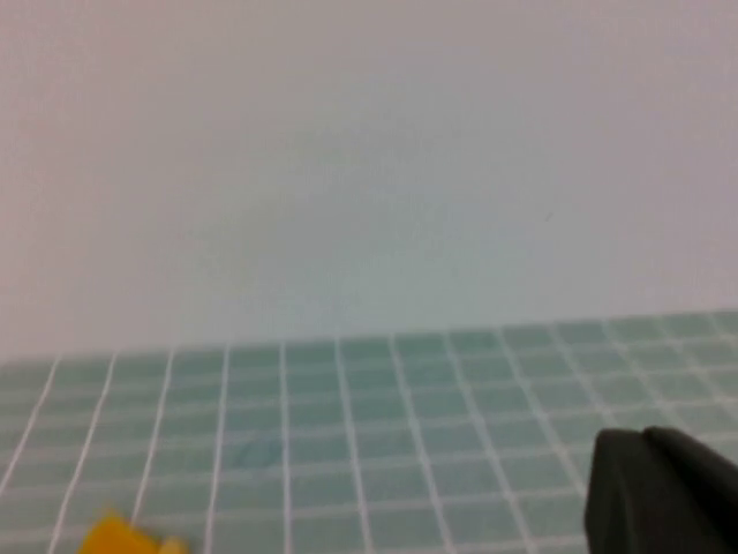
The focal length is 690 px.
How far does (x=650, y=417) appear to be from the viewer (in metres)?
0.535

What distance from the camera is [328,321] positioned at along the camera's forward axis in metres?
0.619

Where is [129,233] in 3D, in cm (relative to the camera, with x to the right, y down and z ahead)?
(-18.2, -4.1, 55.4)

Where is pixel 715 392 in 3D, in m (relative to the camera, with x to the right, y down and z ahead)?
(0.285, 0.086, 0.561)

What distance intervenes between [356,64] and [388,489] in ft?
0.990

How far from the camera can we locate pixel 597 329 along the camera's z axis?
64.0 centimetres

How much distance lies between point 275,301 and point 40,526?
0.806ft

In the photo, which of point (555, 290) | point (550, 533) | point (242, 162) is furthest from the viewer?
point (555, 290)

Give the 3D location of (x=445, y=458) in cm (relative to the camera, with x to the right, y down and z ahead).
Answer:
(6.2, 12.4, 49.6)

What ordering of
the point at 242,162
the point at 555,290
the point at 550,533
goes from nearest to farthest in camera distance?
the point at 550,533 < the point at 242,162 < the point at 555,290

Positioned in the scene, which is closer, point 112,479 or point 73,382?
point 112,479

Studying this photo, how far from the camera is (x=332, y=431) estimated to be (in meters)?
0.524

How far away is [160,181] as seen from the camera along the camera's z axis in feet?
1.752

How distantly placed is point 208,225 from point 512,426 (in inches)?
11.22

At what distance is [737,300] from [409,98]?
0.380 metres

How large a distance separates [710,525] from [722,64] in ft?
1.799

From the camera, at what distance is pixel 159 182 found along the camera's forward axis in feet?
1.754

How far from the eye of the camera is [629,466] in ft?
0.326

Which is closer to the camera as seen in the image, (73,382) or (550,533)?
(550,533)

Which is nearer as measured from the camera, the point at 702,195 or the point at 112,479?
the point at 112,479

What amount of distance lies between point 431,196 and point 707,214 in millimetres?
246

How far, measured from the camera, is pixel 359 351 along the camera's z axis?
0.613 metres

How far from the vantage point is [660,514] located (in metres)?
0.087
